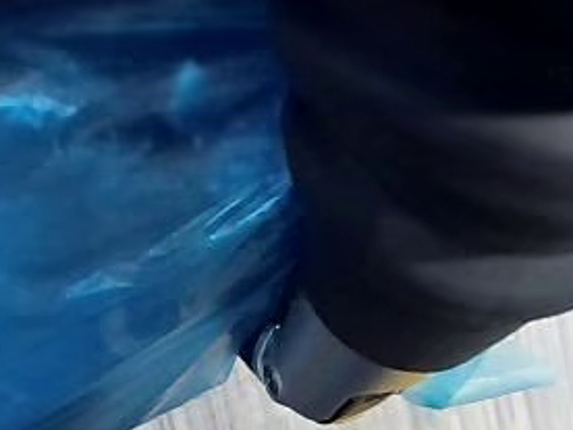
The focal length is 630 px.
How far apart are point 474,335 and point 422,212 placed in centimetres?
2.5

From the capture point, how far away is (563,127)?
2.54 inches

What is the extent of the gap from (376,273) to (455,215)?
0.016 m

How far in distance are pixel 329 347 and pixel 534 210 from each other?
4.7 cm

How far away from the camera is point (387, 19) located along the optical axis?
0.066 metres

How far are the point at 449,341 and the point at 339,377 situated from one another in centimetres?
2.7

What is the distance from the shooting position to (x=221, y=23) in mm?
104

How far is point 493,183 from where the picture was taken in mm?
69

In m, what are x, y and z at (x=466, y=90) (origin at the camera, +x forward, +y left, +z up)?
(0.066, -0.018, 0.012)

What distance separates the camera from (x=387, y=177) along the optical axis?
0.077 meters

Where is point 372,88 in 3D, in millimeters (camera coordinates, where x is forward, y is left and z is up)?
(71, -9, 13)

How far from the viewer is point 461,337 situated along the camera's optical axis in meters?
0.091

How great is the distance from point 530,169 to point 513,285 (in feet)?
0.069

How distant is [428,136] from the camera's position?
70mm

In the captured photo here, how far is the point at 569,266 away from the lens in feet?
0.268

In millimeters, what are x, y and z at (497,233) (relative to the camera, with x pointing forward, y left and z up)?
(75, -25, -2)

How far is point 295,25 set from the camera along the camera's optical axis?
0.075 m
